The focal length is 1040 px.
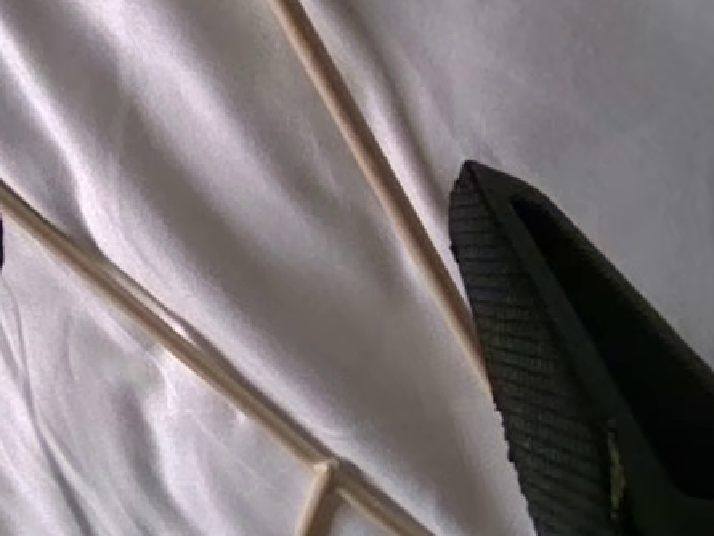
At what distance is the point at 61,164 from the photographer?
186 mm

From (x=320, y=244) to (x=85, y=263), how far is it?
0.055 metres

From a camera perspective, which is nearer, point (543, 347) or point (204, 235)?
point (543, 347)

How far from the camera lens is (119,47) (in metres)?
0.166

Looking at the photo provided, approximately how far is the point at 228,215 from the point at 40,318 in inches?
2.58

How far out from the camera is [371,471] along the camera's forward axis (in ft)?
0.645

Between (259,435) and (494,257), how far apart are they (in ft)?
0.317

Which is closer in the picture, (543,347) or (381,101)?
(543,347)

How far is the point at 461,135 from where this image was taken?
15.2cm

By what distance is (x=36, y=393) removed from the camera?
0.232m

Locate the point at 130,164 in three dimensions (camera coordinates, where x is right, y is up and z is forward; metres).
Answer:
(-0.040, 0.018, 0.178)

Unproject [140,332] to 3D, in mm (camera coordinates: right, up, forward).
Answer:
(-43, -13, 200)

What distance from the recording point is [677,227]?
151 mm

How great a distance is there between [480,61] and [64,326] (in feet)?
0.363

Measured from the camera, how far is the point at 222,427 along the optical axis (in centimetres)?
20.6

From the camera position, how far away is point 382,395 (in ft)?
0.610

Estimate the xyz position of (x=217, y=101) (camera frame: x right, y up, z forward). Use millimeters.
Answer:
(-23, 27, 164)

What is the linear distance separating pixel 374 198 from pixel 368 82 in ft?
0.065

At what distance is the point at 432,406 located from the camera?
185 mm

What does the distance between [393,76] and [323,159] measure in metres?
0.019
